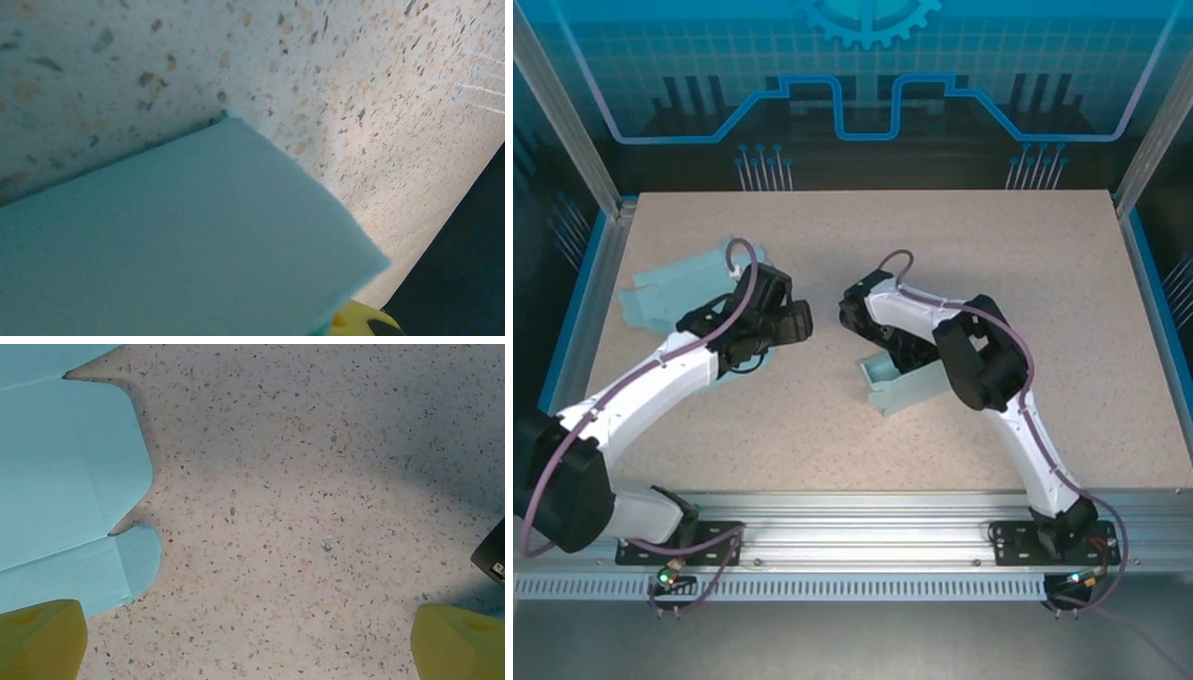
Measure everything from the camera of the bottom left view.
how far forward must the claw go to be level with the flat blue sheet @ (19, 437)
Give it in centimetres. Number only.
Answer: 14.6
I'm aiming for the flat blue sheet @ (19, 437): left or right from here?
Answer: left
